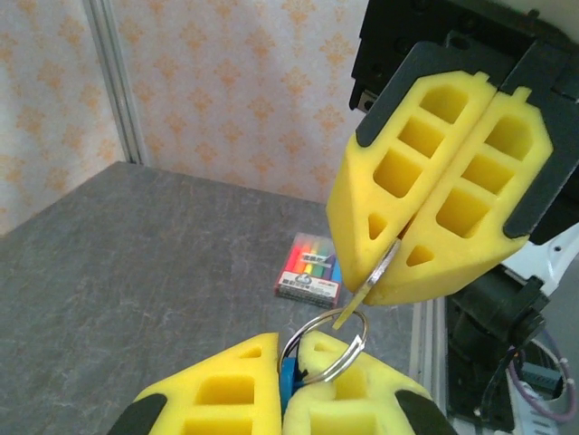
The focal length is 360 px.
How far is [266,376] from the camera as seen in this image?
6.9cm

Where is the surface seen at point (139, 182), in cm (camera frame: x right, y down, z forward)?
(-32.1, -7.9, 78.4)

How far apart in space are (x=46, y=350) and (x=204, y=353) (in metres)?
0.204

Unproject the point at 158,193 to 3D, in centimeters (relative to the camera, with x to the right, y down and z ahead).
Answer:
(-26.8, -5.3, 75.2)

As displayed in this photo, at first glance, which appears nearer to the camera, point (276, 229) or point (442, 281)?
point (442, 281)

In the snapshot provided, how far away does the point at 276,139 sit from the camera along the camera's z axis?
2.487ft

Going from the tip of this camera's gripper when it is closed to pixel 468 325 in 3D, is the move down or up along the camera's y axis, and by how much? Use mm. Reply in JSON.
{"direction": "down", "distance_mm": 91}

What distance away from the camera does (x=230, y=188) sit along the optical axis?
77.4 centimetres

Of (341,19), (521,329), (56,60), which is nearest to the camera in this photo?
(521,329)

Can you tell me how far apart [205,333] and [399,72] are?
451mm

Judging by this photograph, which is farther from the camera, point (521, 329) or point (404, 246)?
point (521, 329)

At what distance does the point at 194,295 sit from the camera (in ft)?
1.744

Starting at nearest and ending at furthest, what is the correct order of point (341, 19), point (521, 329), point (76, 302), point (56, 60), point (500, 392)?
point (521, 329)
point (500, 392)
point (76, 302)
point (341, 19)
point (56, 60)

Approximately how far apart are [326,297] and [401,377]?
1.501ft

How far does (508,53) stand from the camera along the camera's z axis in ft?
0.336

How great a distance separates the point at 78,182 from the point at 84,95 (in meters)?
0.185

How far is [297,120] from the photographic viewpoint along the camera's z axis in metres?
0.718

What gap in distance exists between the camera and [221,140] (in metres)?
0.806

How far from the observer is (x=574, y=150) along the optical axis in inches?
3.39

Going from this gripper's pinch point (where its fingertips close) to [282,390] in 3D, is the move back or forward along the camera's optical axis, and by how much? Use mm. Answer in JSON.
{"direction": "back", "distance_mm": 26}

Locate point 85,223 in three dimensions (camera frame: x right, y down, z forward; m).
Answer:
(-0.375, 0.009, 0.665)

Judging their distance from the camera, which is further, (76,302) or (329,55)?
(329,55)

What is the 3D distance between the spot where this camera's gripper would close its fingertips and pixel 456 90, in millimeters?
82

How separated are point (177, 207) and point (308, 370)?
0.679m

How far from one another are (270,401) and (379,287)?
4.0 cm

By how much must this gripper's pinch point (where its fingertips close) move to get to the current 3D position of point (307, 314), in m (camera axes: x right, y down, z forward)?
(0.030, 0.103, 0.416)

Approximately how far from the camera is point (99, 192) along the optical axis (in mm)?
749
